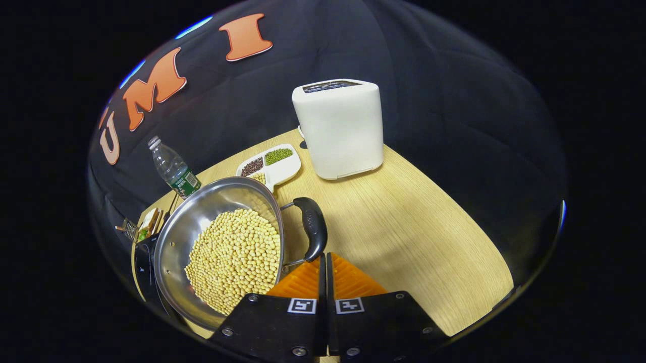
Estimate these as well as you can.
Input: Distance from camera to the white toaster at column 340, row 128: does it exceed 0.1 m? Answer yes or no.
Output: Yes.
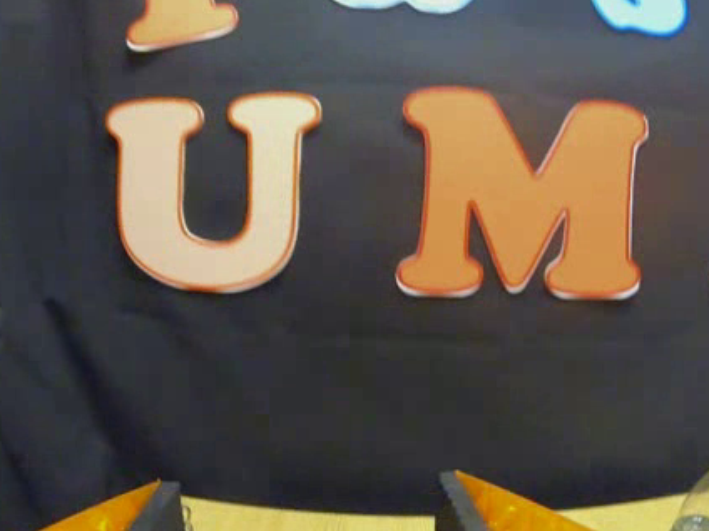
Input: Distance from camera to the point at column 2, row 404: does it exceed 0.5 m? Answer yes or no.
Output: Yes.
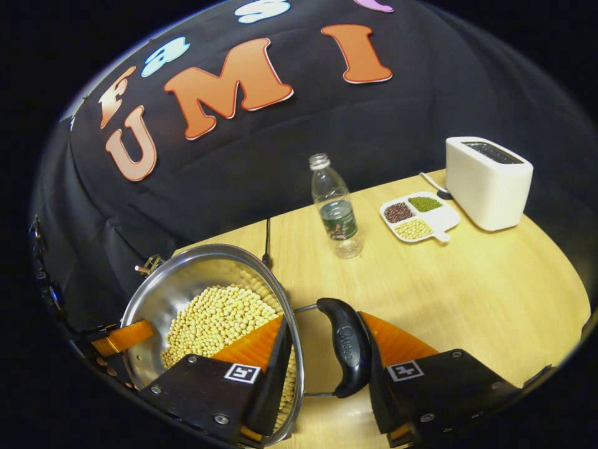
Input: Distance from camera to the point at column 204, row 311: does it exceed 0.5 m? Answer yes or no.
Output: No.
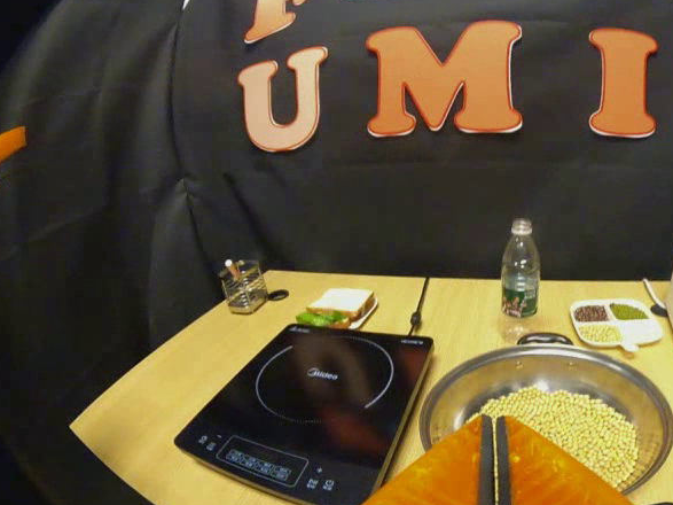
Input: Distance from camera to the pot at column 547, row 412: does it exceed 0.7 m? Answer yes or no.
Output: No.
